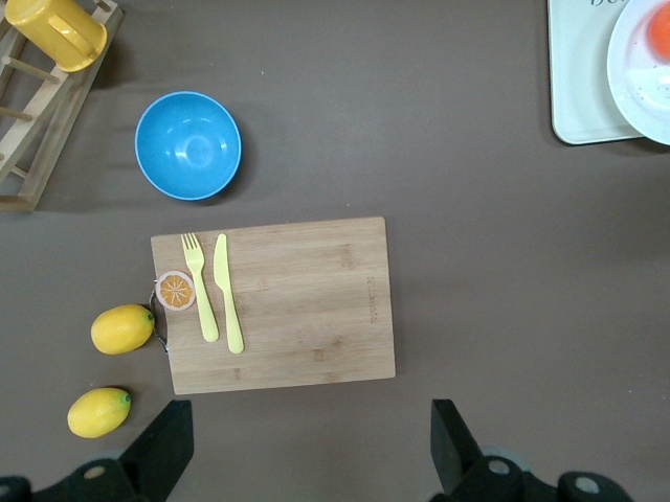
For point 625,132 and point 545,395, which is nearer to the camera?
point 625,132

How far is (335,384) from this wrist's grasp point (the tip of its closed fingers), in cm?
46.6

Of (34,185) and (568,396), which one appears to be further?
(568,396)

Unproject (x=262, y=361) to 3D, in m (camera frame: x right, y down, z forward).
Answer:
(-0.111, 0.155, 0.594)

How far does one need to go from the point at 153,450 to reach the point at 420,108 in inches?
21.28

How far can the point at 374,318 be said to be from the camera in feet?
1.92

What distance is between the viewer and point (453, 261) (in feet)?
1.93

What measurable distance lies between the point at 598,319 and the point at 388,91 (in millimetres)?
455

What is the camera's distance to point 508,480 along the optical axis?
98mm

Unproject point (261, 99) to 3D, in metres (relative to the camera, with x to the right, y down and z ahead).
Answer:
(-0.106, -0.215, 0.557)

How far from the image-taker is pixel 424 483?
0.63 m

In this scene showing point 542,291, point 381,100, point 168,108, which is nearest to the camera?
point 168,108

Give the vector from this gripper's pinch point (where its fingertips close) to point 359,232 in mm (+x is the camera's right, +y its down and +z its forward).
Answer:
(40, -94, 405)

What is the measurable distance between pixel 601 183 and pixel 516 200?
124 millimetres

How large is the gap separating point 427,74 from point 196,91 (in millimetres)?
319

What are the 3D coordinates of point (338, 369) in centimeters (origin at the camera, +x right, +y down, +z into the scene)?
(0.1, 16.8, 59.6)

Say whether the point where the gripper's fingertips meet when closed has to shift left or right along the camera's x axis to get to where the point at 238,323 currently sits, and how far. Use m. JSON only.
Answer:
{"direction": "left", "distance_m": 0.134}

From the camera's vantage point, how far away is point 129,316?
0.55 meters

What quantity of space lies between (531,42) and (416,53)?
0.521 ft

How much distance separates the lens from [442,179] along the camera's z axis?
1.882ft

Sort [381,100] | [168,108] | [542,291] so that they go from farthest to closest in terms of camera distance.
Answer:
1. [542,291]
2. [381,100]
3. [168,108]

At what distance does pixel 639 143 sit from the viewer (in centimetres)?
57.0

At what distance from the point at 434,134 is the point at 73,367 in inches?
24.90

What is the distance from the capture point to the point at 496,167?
0.57 meters

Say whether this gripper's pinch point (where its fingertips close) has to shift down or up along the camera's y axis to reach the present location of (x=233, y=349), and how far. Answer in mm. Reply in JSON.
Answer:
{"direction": "down", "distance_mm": 75}

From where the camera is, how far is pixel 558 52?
0.55 m

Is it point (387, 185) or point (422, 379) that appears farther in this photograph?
point (422, 379)
